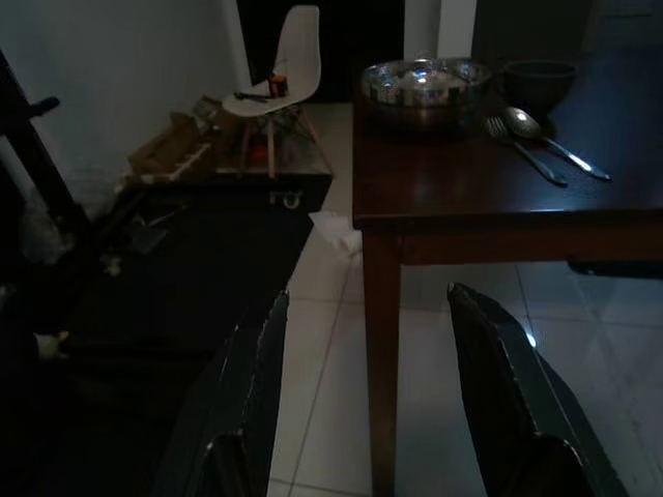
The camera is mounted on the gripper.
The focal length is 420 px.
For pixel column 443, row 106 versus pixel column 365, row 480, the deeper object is pixel column 365, row 480.
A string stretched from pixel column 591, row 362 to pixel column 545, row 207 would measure 87.0cm.
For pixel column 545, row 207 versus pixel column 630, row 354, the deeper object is pixel column 630, row 354.
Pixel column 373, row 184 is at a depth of 45.2cm.
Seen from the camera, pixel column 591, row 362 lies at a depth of 106.3cm.
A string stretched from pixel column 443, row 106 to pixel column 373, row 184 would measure 14.6cm.
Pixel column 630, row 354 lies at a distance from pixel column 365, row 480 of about 76.0cm.
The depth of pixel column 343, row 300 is 128.3cm.
